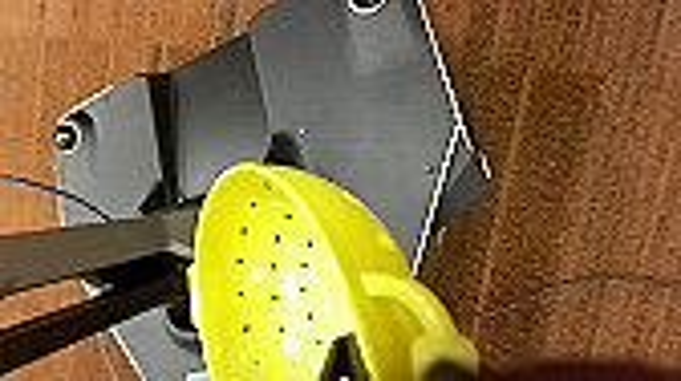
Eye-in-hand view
I'm trying to figure out if the handle near 407,306 or the spot at pixel 585,245 is closer to the camera. Which? Answer: the handle near 407,306
Given the spot at pixel 504,281 and the spot at pixel 26,172, return the one closer to the camera. Answer: the spot at pixel 504,281
Which has the lower depth value, the spot at pixel 216,326 or the spot at pixel 111,46? Answer: the spot at pixel 216,326
Estimate the real-world distance between the handle near 407,306 and the spot at pixel 504,281. Answer: ~0.618 metres
Please tell me the depth of the spot at pixel 265,310 as seen from the camera. Answer: ~0.199 metres
From where this photo was taken, how far away is the spot at pixel 310,42? Answer: ~0.463 metres
How far apart, point to point, are the spot at pixel 216,326 and the spot at pixel 585,245? Answer: ~0.652 metres
